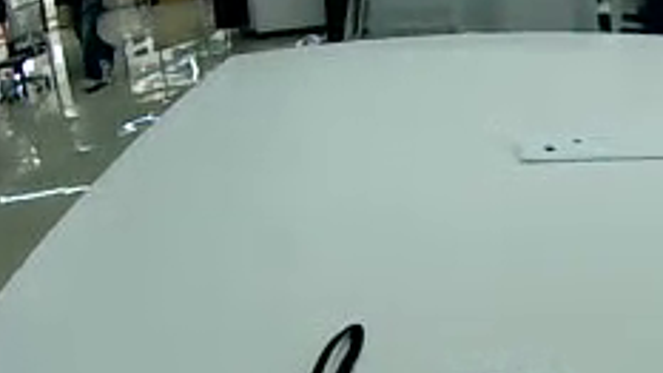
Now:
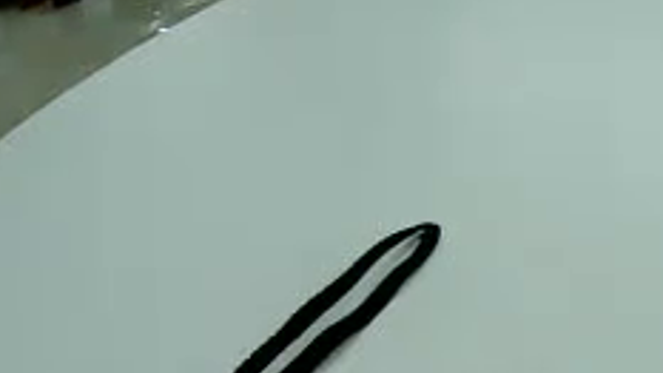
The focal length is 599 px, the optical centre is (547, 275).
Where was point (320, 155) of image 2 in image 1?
[250, 293]
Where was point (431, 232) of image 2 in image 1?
[356, 330]
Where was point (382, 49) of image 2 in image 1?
[260, 191]
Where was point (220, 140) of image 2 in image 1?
[165, 300]
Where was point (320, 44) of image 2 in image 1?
[206, 198]
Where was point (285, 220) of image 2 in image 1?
[247, 349]
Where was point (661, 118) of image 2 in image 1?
[497, 191]
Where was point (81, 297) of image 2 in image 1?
out of view
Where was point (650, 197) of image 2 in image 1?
[505, 258]
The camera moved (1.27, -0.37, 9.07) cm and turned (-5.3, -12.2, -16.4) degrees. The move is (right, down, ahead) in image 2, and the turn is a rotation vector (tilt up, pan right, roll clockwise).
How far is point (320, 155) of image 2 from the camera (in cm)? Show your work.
Match in image 1: (250, 293)
Lens distortion: too large to triangulate
Estimated depth ≈ 28.2 cm
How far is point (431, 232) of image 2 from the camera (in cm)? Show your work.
Match in image 1: (356, 330)
Lens distortion: too large to triangulate
Estimated depth ≈ 24.1 cm
